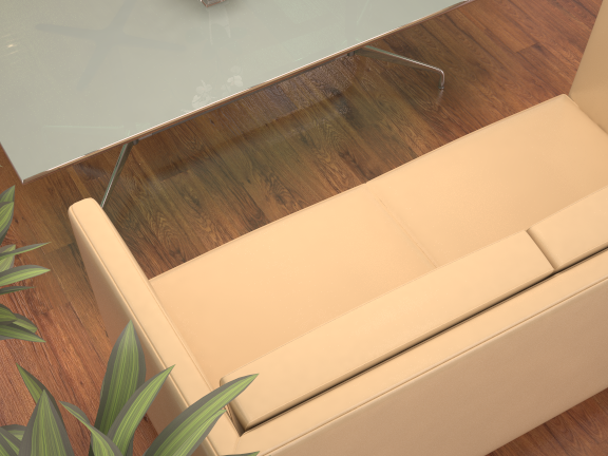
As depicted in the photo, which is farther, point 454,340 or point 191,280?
point 191,280

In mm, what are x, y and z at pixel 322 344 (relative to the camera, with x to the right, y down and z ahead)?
(40, 248, 1977)

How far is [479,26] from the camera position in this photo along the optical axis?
401cm

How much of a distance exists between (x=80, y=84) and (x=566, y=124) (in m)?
1.52

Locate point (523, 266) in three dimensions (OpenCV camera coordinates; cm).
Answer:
(49, 9, 212)

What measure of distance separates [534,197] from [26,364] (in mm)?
1659

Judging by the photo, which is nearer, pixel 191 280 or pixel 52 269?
pixel 191 280

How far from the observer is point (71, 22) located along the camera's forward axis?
3164 millimetres

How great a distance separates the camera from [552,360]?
227 cm

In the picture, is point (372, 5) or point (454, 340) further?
point (372, 5)

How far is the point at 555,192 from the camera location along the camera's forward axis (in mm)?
2820

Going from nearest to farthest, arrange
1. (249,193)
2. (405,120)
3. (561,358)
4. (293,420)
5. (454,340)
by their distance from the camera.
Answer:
1. (293,420)
2. (454,340)
3. (561,358)
4. (249,193)
5. (405,120)

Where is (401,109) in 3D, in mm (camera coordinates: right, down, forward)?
(374, -449, 3696)

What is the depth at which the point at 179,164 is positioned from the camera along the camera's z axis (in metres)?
3.52

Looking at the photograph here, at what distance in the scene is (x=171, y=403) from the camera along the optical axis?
202cm

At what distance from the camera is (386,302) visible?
2046 mm

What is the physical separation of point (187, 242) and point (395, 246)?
879 millimetres

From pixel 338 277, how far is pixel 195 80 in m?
0.81

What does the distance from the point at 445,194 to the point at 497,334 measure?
0.85 m

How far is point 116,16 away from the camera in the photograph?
3.18 m

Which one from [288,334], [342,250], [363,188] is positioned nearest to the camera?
[288,334]

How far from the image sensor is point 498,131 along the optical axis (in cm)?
299

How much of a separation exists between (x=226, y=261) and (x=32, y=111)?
2.57 feet
